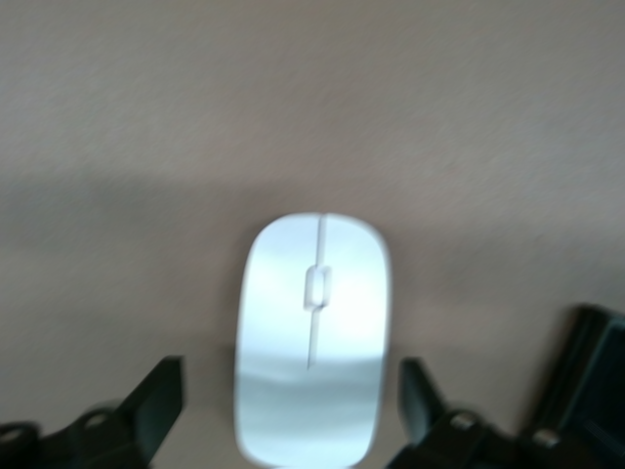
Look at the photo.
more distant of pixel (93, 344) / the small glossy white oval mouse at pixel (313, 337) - Pixel (93, 344)
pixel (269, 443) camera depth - 14.4 centimetres
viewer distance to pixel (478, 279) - 15.9 centimetres
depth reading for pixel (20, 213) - 15.7 centimetres
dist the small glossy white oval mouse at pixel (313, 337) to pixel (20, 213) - 13.3 centimetres
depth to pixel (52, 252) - 15.9 centimetres
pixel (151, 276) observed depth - 16.0 centimetres
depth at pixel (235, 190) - 15.5 centimetres
